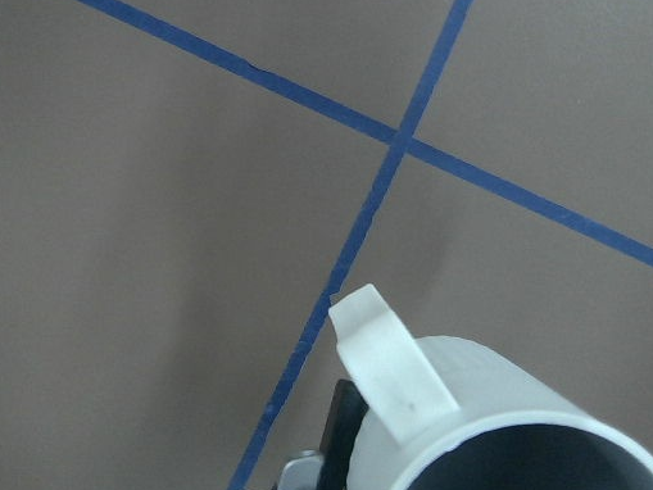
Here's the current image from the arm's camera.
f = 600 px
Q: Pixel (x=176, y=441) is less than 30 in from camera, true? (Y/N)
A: Y.
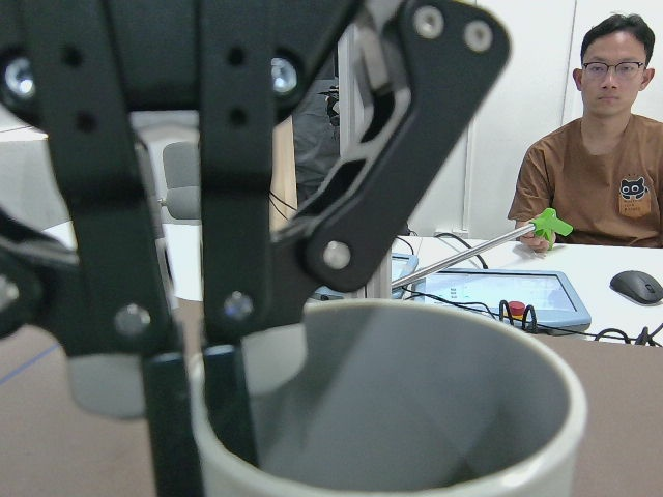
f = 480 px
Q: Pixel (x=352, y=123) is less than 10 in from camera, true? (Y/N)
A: N.
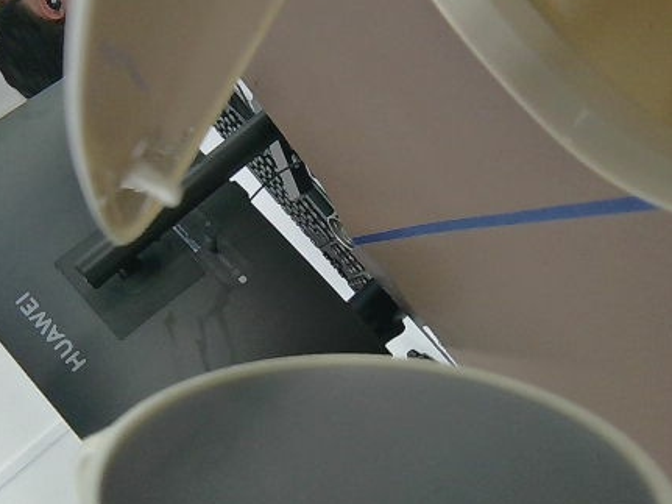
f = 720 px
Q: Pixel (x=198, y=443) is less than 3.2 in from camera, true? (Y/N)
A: N.
